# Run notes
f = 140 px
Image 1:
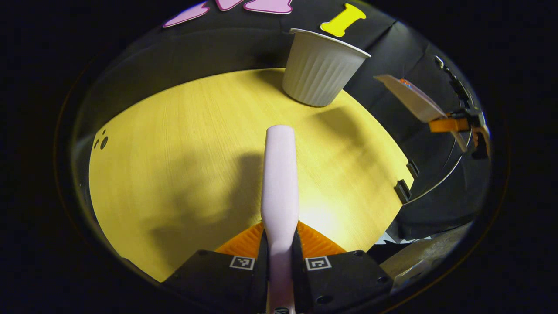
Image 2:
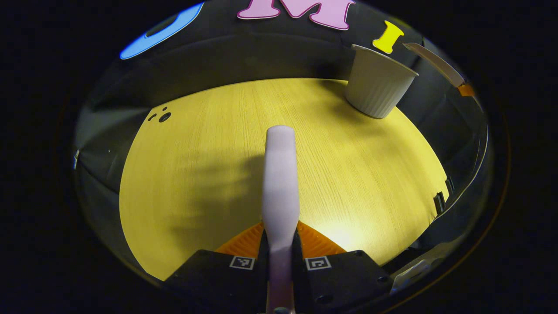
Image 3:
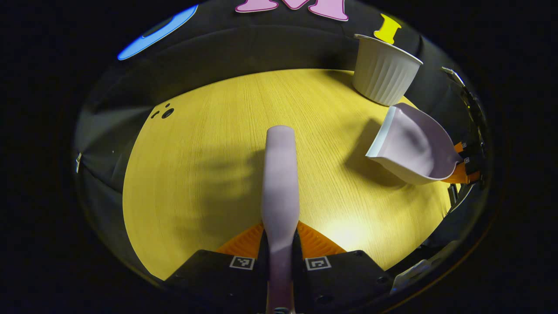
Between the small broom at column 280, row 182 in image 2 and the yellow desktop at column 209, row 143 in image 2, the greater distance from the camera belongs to the yellow desktop.
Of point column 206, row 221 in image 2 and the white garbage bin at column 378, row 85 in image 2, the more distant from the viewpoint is the white garbage bin at column 378, row 85 in image 2.
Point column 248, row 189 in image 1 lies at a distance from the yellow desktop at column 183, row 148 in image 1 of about 166 mm.
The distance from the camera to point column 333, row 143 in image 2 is 298 mm.
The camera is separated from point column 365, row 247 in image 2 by 179 mm.
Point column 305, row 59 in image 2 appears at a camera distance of 353 mm.
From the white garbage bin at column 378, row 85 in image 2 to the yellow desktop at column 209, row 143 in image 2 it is 457 mm.
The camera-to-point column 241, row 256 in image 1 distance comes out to 75 mm.
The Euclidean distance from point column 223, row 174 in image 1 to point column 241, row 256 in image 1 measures 185 mm.
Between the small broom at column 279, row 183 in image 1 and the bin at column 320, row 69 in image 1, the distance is 329 mm.
